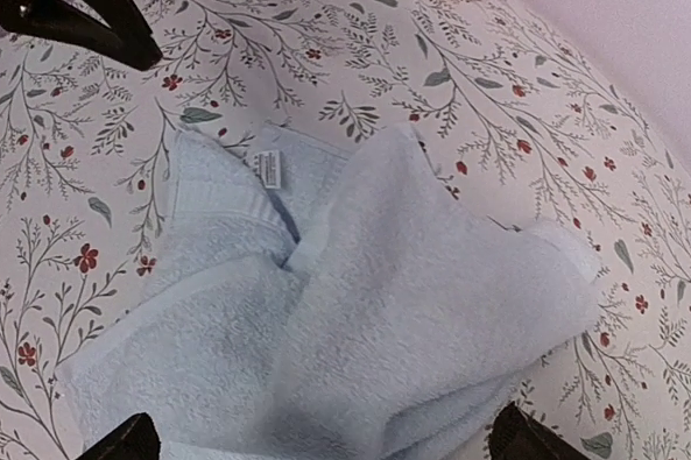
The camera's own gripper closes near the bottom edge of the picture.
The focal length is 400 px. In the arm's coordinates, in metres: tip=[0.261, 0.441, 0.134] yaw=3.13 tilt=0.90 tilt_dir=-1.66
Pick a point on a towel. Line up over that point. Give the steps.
Towel: pixel (311, 356)
Spot straight below the gripper: (308, 429)
Gap right in the image ≈ 0.001 m
Gap up in the image ≈ 0.033 m
Image right, in the arm's axes = (cos(yaw), sin(yaw)) = (cos(3.13), sin(3.13)) = (-1.000, 0.012)
Image up, in the arm's axes = (-sin(yaw), cos(yaw)) = (-0.012, -1.000)
Move = gap right * image right + gap up * image up = 0.001 * (-1.000, 0.012) + 0.033 * (-0.012, -1.000) = (-0.001, -0.033) m
Target = tip + move = (0.261, 0.441) + (-0.001, -0.033) = (0.260, 0.408) m
Length of the move = sqrt((-0.001)^2 + (-0.033)^2) = 0.033 m
Lined up already (within 0.02 m)? 0.033 >= 0.02, so no
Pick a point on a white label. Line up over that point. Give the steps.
White label: pixel (265, 162)
Spot straight below the gripper: (308, 429)
Gap right in the image ≈ -0.027 m
Gap up in the image ≈ 0.165 m
Image right, in the arm's axes = (cos(yaw), sin(yaw)) = (cos(3.13), sin(3.13)) = (-1.000, 0.012)
Image up, in the arm's axes = (-sin(yaw), cos(yaw)) = (-0.012, -1.000)
Move = gap right * image right + gap up * image up = -0.027 * (-1.000, 0.012) + 0.165 * (-0.012, -1.000) = (0.025, -0.165) m
Target = tip + move = (0.261, 0.441) + (0.025, -0.165) = (0.286, 0.276) m
Length of the move = sqrt(0.025^2 + (-0.165)^2) = 0.167 m
Lined up already (within 0.02 m)? 0.167 >= 0.02, so no
